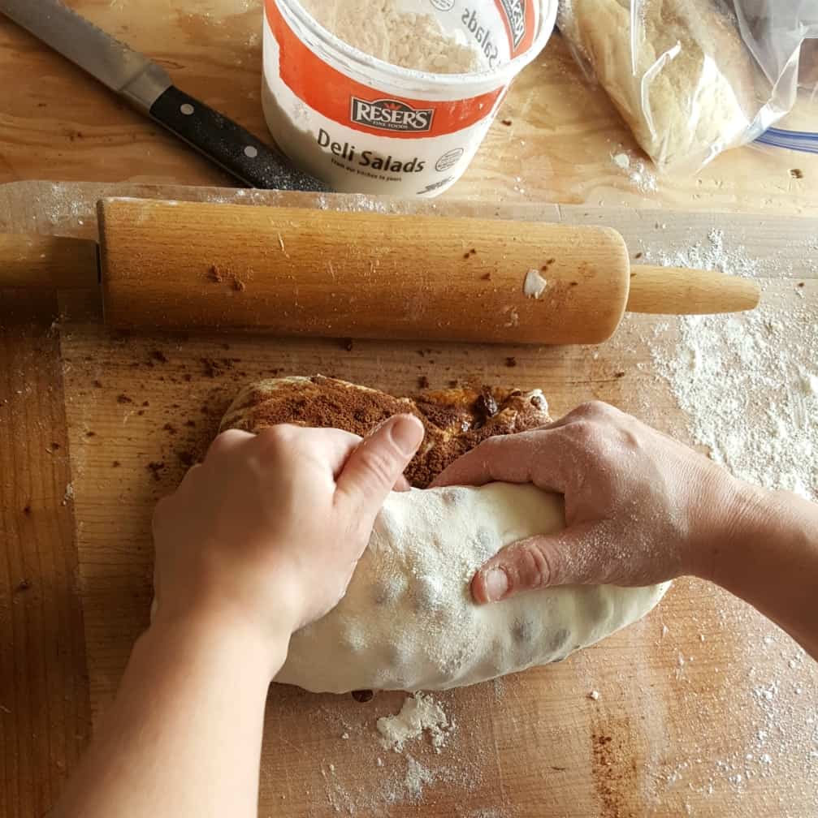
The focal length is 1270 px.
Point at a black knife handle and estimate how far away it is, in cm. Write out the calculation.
Location: (229, 144)
Edges: (157, 100), (327, 190)
Size in the image = sqrt((327 - 157)**2 + (190 - 100)**2) = 192 px
Real size ~ 10.5 cm
Distance from the camera = focal length * real size / size in the image = 1270 * 10.5 / 192 = 69.5 cm
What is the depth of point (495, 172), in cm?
76.6
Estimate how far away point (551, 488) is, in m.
0.588
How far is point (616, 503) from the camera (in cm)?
57.2
